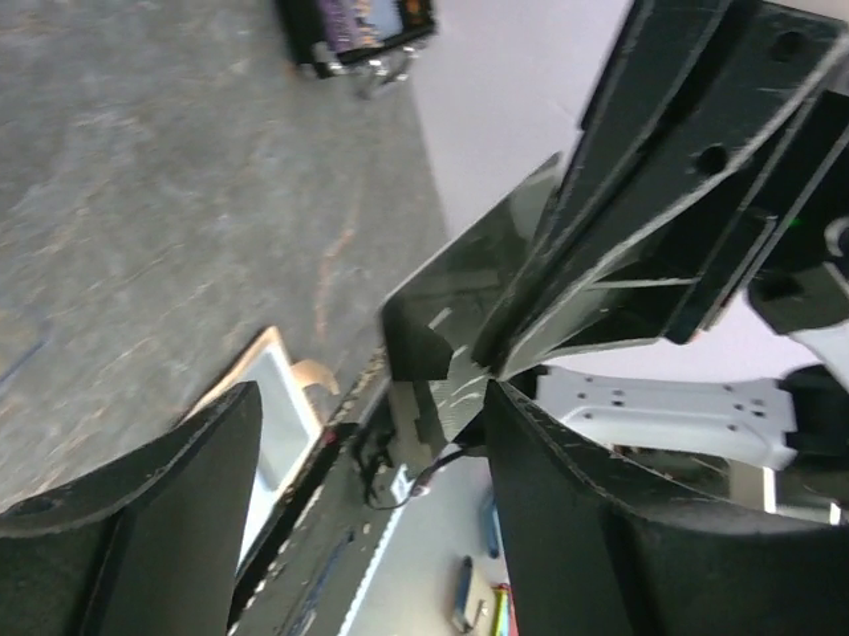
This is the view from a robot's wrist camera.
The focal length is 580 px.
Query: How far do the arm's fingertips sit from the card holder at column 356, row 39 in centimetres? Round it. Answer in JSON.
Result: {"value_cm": 42}
